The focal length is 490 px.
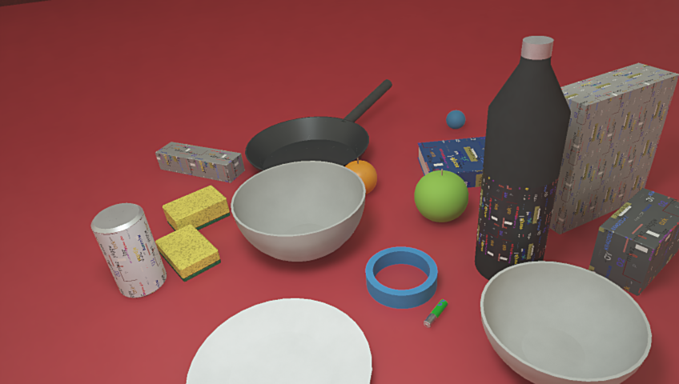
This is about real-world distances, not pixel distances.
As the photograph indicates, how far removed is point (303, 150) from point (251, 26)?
111.5cm

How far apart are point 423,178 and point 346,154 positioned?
255mm

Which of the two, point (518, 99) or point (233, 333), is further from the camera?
point (233, 333)

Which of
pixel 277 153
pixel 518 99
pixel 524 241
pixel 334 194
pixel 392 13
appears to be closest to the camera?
pixel 518 99

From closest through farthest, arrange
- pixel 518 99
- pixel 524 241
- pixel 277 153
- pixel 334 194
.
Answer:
pixel 518 99 → pixel 524 241 → pixel 334 194 → pixel 277 153

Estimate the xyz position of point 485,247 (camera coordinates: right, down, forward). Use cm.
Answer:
(19.0, 7.2, 63.7)

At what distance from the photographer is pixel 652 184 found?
0.809 meters

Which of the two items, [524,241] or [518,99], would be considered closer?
[518,99]

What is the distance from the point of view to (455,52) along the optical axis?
145.2cm

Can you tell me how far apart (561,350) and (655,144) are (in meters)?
0.371

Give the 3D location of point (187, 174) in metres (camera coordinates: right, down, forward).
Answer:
(-0.301, -0.034, 0.968)

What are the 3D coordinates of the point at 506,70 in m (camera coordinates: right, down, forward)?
(0.442, -0.321, 1.293)

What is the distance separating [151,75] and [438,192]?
1128 mm

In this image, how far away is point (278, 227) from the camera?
30.77 inches

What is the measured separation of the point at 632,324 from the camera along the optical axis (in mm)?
523

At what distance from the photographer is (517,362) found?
47.9 cm

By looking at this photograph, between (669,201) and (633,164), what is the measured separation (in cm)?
9.5

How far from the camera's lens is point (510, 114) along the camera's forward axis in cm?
52.7

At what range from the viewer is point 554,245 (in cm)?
70.5

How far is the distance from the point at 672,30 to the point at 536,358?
53.98 inches

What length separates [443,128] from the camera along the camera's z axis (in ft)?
3.423

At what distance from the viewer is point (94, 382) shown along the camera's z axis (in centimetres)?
57.2

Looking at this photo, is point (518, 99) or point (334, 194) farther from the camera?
point (334, 194)
